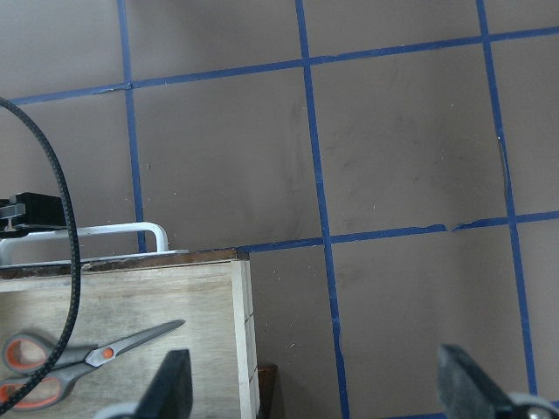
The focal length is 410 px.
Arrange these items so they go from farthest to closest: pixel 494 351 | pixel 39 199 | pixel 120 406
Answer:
pixel 494 351 → pixel 120 406 → pixel 39 199

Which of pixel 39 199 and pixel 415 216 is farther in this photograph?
pixel 415 216

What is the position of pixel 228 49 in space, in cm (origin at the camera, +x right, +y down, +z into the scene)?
(-7.0, -21.7, 54.6)

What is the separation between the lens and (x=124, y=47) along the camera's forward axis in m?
0.55

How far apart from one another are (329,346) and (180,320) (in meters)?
0.21

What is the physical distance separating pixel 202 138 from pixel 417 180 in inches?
11.40

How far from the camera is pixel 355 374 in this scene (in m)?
0.52

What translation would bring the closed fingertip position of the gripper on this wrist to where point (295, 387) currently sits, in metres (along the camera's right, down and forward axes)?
(0.007, 0.171, 0.364)

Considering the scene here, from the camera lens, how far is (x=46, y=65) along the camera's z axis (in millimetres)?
558

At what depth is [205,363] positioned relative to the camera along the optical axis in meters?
0.41

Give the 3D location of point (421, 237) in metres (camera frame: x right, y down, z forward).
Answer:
(0.182, 0.035, 0.524)

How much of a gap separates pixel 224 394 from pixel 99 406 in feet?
0.42

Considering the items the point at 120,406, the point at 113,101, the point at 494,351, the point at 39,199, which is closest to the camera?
the point at 39,199

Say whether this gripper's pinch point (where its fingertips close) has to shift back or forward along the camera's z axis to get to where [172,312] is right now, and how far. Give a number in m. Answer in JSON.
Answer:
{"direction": "forward", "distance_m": 0.256}

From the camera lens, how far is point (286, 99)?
0.54 metres

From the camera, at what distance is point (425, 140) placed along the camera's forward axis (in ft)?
1.74

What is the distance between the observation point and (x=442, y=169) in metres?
0.53

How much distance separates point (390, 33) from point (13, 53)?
518 millimetres

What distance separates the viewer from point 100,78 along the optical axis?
55.3 cm

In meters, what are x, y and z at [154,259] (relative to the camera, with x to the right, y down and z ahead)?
(-0.112, 0.043, 0.359)

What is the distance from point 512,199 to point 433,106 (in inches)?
6.14

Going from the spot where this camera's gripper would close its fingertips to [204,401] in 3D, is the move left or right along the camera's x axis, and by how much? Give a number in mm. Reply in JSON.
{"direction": "left", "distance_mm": 88}

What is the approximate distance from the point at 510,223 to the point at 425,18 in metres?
0.29

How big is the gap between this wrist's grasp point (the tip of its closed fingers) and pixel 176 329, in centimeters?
28.7

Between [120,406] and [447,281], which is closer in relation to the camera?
[120,406]

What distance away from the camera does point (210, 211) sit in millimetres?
540
